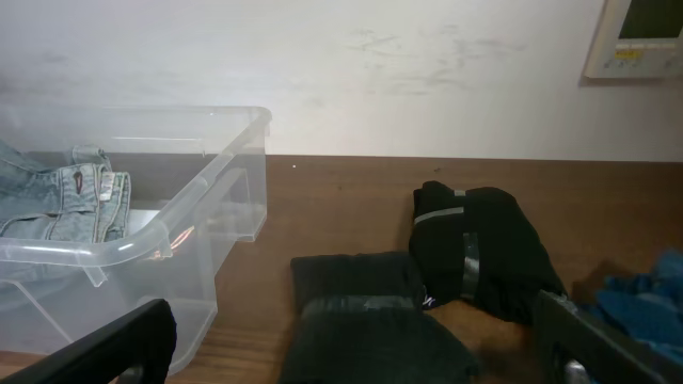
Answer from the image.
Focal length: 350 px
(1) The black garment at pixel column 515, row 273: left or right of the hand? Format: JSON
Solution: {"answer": "right"}
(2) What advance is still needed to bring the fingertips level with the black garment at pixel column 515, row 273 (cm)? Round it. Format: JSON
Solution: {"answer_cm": 17}
